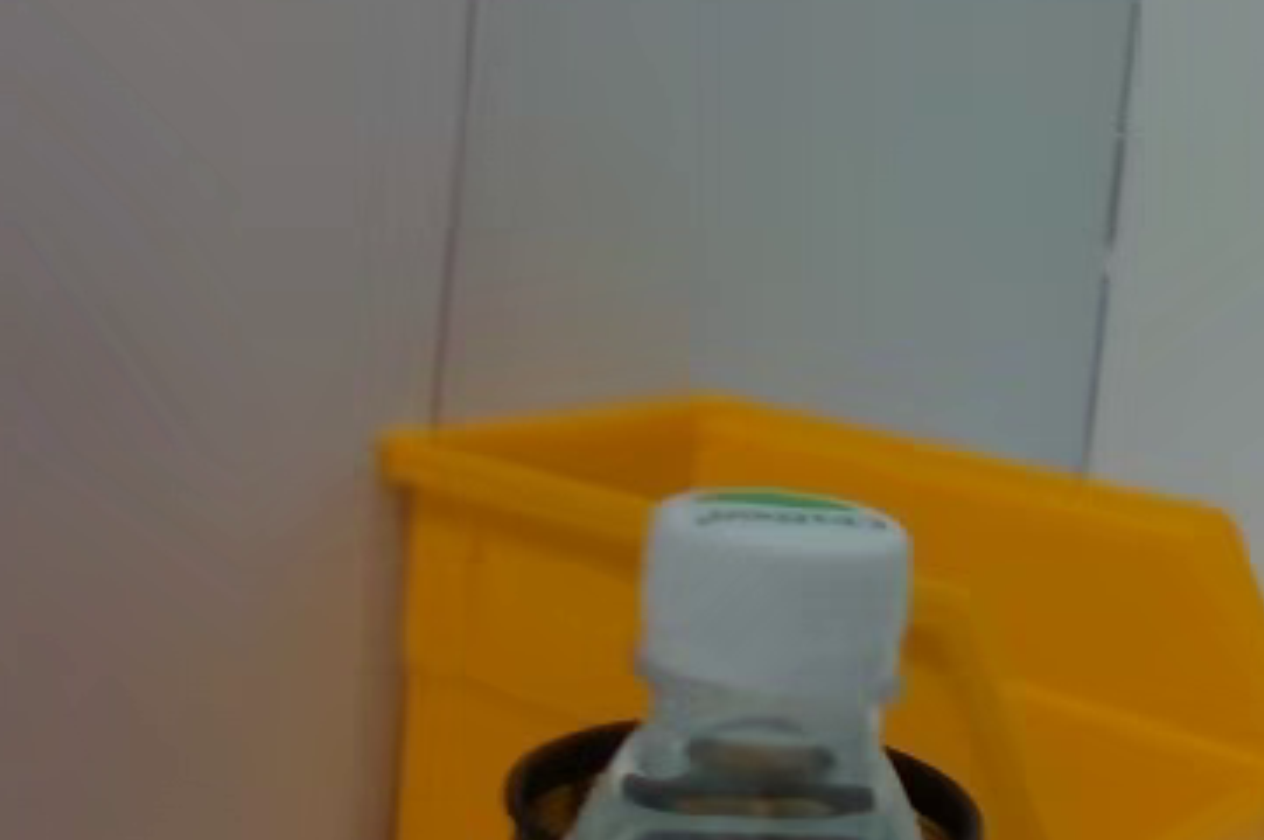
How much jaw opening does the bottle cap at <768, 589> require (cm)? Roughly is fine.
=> 3
